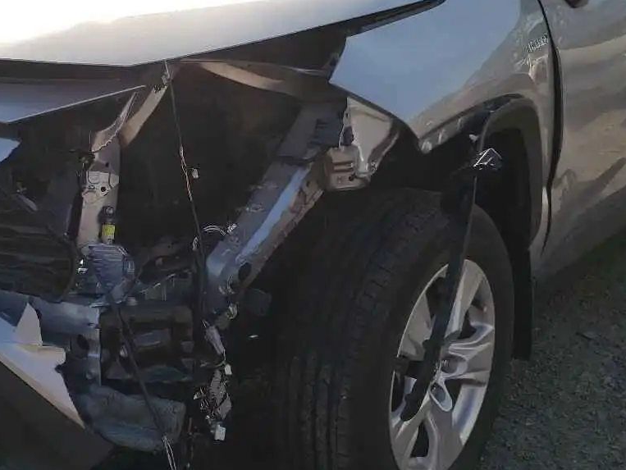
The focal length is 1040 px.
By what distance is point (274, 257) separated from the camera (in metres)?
2.30

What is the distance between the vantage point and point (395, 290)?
7.66 feet

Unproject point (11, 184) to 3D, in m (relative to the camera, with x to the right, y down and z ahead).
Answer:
(-0.59, -0.10, 1.98)

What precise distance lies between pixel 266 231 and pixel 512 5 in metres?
1.08

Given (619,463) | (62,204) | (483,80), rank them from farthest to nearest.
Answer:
(619,463), (483,80), (62,204)

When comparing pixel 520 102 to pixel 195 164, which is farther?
pixel 520 102

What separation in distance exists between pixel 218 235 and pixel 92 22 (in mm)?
511

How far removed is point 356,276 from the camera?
2315 millimetres

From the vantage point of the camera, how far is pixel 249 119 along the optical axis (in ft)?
7.68

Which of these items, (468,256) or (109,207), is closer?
(109,207)

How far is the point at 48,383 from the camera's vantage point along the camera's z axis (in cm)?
198

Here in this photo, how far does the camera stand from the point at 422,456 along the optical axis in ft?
8.85

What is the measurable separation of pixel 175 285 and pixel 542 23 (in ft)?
4.53

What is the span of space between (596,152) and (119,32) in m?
1.82

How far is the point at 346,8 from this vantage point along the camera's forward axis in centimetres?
228

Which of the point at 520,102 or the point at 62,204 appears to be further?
the point at 520,102

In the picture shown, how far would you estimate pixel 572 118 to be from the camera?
311 cm

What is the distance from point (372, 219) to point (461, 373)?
60cm

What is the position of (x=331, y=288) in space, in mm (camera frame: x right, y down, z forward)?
(38, 117, 2306)

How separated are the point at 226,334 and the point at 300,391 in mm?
215

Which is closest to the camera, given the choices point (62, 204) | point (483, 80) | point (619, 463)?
point (62, 204)

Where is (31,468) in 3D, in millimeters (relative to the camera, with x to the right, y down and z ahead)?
(-563, 469, 2053)

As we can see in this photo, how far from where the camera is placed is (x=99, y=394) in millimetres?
2064
